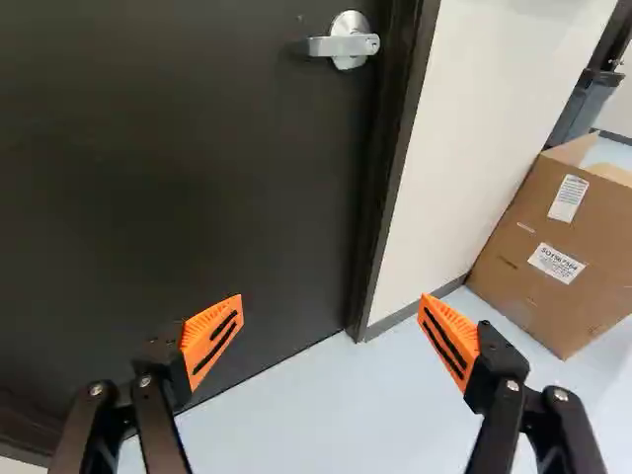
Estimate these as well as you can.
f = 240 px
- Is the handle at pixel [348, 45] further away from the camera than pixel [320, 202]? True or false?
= False
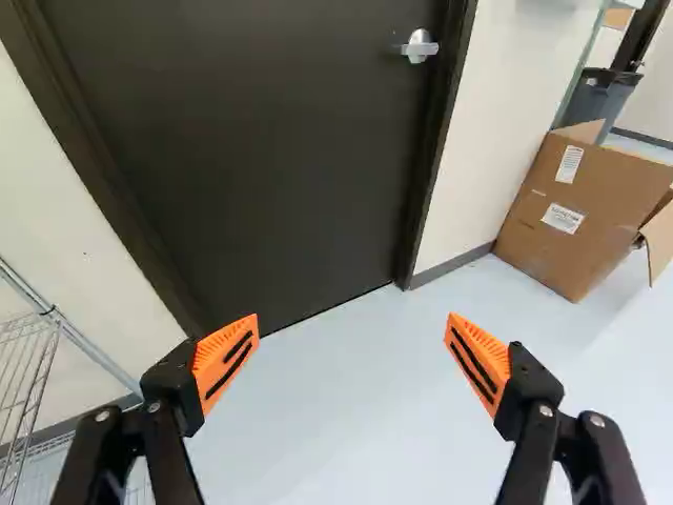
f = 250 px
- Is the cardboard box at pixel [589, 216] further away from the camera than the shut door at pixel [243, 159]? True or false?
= True
